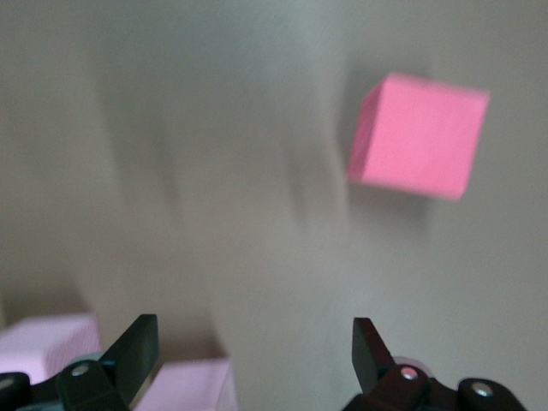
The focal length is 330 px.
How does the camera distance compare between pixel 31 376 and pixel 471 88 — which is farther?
pixel 471 88

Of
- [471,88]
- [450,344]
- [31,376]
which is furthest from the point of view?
[450,344]

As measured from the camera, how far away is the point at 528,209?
250mm

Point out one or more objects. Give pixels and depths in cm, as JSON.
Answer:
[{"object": "pale pink block", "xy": [193, 385], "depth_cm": 24.5}, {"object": "loose red-pink block", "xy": [418, 137], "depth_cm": 18.9}]

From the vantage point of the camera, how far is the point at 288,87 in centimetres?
24.7

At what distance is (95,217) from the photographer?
0.864ft

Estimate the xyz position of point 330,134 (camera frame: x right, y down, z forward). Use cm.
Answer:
(4.0, -5.6, 25.0)

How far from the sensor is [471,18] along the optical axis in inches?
9.34

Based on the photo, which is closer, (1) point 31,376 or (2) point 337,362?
(1) point 31,376

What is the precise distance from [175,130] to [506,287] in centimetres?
28.3

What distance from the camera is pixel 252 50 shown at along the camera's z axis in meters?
0.245

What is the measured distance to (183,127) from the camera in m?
0.253

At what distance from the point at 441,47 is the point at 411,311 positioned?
0.200m

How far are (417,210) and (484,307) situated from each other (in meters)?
0.095

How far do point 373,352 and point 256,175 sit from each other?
6.47 inches

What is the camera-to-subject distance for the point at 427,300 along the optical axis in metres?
0.260

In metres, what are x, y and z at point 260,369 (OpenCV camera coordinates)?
(-0.013, 0.132, 0.271)

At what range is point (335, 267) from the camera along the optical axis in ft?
0.853
